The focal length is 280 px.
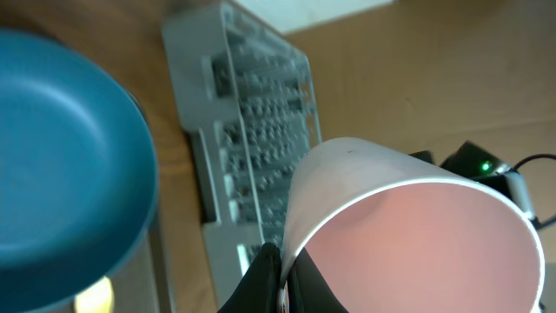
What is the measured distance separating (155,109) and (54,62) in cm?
15.4

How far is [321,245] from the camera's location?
0.14m

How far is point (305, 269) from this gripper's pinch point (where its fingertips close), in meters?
0.03

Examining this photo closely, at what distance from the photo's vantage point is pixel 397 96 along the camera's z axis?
0.86m

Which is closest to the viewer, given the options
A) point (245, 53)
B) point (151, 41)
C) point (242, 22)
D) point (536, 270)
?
point (536, 270)

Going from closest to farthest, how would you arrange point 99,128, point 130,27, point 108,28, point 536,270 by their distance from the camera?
point 536,270 < point 99,128 < point 108,28 < point 130,27

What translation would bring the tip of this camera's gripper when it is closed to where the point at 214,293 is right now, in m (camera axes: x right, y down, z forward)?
(-0.107, 0.189, 0.364)

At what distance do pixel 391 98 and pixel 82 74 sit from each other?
2.668 feet

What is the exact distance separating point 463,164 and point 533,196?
2.301 ft

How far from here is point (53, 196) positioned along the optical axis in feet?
0.83

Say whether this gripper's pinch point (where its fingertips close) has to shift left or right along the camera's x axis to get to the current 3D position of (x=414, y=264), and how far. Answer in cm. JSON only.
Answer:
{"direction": "right", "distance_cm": 5.9}

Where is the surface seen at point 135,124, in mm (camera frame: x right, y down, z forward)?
(-153, -34, 296)

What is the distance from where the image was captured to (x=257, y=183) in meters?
0.61

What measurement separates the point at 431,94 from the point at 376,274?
851 millimetres

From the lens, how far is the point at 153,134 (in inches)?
14.81

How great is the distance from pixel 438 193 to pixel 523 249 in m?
0.03

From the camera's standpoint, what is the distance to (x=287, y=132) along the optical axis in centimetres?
74.0

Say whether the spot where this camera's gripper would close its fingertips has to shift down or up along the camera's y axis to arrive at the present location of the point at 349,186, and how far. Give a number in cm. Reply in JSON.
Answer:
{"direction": "up", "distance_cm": 2.5}

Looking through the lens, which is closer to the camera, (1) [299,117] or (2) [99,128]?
(2) [99,128]

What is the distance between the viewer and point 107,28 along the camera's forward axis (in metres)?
0.33

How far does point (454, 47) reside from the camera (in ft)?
2.60

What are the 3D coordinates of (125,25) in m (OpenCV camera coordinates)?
(-0.196, -0.166, 0.354)

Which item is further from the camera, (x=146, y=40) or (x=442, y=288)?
(x=146, y=40)

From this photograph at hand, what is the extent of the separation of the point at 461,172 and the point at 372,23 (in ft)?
2.15

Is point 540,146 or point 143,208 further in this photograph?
point 540,146

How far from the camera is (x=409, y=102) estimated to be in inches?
33.67

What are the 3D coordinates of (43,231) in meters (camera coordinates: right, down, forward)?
(-0.205, 0.065, 0.242)
